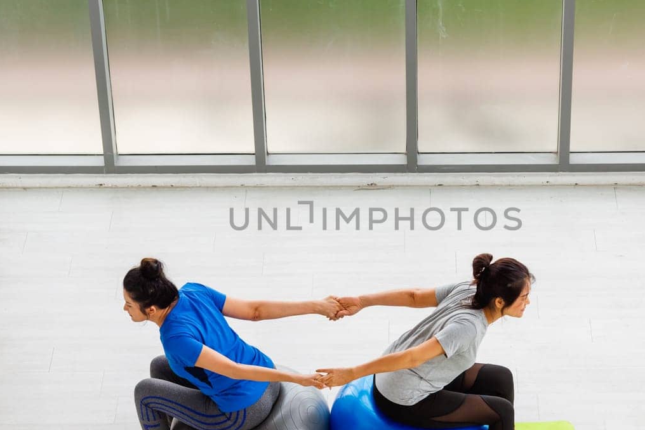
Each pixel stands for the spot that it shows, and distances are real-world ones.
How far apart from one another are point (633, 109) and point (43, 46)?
3.28m

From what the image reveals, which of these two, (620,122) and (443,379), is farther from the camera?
(620,122)

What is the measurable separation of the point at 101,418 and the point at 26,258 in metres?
1.44

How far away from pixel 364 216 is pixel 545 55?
4.33 feet

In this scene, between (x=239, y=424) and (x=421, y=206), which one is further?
(x=421, y=206)

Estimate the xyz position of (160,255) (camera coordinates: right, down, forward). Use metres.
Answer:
(-0.83, 0.21, 6.04)

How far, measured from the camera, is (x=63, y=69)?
6.55 metres

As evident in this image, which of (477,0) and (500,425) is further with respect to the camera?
(477,0)

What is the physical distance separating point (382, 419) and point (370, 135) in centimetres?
271

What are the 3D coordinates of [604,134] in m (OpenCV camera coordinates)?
(1.58, -0.45, 6.50)

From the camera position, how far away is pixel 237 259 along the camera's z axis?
598 cm

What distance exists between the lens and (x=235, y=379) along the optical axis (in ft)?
13.2

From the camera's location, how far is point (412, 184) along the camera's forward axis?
656 cm

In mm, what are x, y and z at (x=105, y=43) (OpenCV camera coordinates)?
(-1186, -938, 6449)

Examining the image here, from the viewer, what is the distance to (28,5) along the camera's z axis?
6.42 meters

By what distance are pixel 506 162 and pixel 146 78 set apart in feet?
6.76

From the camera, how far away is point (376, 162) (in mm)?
6606

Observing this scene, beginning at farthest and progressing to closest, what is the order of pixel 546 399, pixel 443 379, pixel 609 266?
pixel 609 266 → pixel 546 399 → pixel 443 379

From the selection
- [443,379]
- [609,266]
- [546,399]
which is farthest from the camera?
[609,266]

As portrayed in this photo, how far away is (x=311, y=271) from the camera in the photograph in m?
5.84

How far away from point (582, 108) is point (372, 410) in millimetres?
2864

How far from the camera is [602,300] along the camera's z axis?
18.0 feet

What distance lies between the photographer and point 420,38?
6.36 m
